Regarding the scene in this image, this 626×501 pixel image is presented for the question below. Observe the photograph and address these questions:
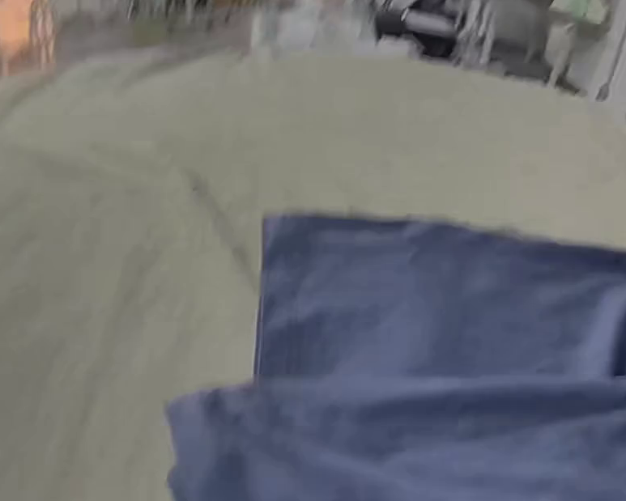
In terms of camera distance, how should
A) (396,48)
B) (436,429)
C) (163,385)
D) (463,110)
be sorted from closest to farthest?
(436,429) → (163,385) → (463,110) → (396,48)

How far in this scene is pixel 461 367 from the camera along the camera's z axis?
0.21m

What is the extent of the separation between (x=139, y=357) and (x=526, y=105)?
0.75 meters

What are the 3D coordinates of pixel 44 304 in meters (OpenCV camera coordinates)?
(-0.162, 0.024, 0.250)

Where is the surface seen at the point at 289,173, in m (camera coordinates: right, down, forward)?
(-0.020, -0.065, 0.387)

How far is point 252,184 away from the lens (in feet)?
1.20

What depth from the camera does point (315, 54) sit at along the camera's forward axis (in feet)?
2.85

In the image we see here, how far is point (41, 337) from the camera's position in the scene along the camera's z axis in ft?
0.75

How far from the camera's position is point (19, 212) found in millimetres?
340

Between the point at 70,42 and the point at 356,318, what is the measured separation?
228.66 inches

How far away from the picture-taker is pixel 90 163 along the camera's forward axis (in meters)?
0.41

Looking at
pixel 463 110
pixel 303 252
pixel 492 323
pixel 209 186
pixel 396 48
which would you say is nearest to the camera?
pixel 492 323

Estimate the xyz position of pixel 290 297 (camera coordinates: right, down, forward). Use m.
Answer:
(-0.012, 0.025, 0.249)

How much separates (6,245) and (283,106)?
0.35 meters

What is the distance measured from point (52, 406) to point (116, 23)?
21.810 ft

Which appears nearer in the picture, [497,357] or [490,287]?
[497,357]

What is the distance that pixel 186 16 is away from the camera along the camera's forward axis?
5098 millimetres

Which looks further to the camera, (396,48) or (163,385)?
(396,48)

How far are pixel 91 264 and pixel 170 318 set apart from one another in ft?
0.27

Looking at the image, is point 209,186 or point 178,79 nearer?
point 209,186

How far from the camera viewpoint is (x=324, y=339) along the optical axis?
0.23 meters

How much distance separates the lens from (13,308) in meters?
0.25

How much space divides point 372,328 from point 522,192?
0.26 m
